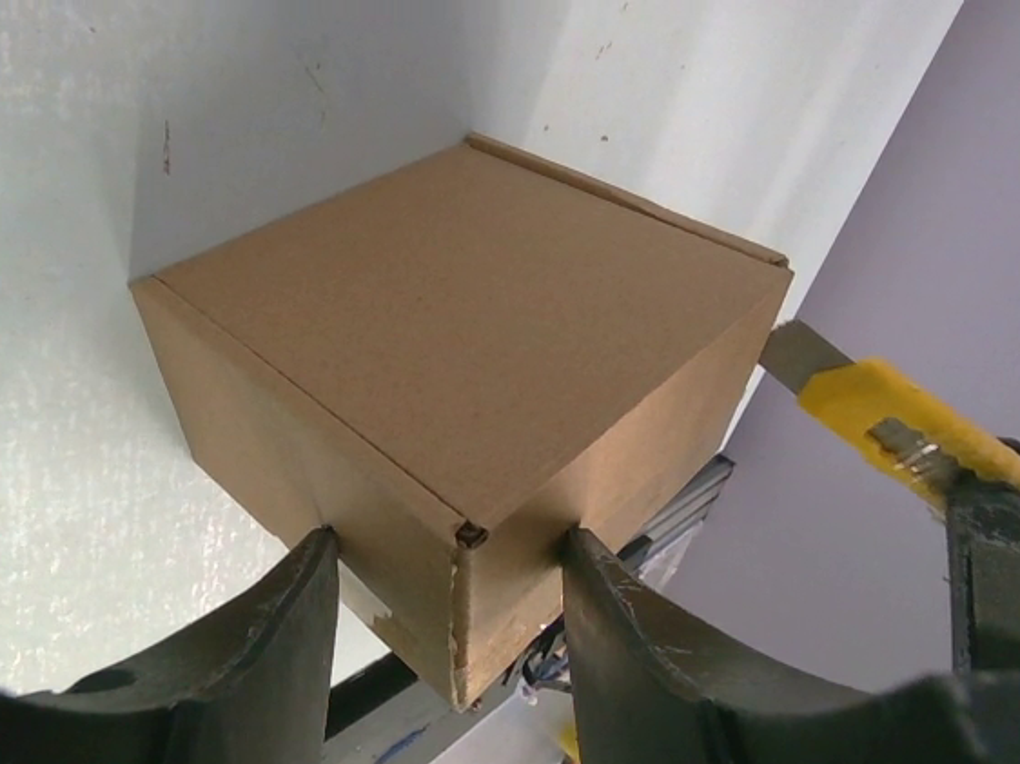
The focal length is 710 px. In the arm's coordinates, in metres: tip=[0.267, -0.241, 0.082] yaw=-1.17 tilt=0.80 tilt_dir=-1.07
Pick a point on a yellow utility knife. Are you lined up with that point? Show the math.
Yellow utility knife: pixel (864, 400)
Where the gripper would land if lowered straight down: (449, 525)
Gap right in the picture ≈ 0.091 m
Gap up in the picture ≈ 0.006 m
Picture right, in the arm's axes = (cos(yaw), sin(yaw)) = (cos(-1.17), sin(-1.17)) = (0.390, -0.921)
Picture up, in the arm's axes = (-sin(yaw), cos(yaw)) = (0.921, 0.390)
Move = gap right × picture right + gap up × picture up = 0.091 × (0.390, -0.921) + 0.006 × (0.921, 0.390) = (0.041, -0.081) m
Target = tip + move = (0.267, -0.241) + (0.041, -0.081) = (0.308, -0.322) m
Distance to move = √(0.041² + (-0.081)²) = 0.091 m
Lined up (within 0.02 m)? 0.091 ≥ 0.02, so no
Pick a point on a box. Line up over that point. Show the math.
Box: pixel (481, 352)
Where the gripper would land if lowered straight down: (449, 525)
Gap right in the picture ≈ 0.017 m
Gap up in the picture ≈ 0.033 m
Picture right, in the arm's axes = (cos(yaw), sin(yaw)) = (cos(-1.17), sin(-1.17)) = (0.390, -0.921)
Picture up, in the arm's axes = (-sin(yaw), cos(yaw)) = (0.921, 0.390)
Move = gap right × picture right + gap up × picture up = 0.017 × (0.390, -0.921) + 0.033 × (0.921, 0.390) = (0.037, -0.003) m
Target = tip + move = (0.267, -0.241) + (0.037, -0.003) = (0.304, -0.244) m
Distance to move = √(0.037² + (-0.003)²) = 0.037 m
Lined up before the move (within 0.02 m)? 0.037 ≥ 0.02, so no
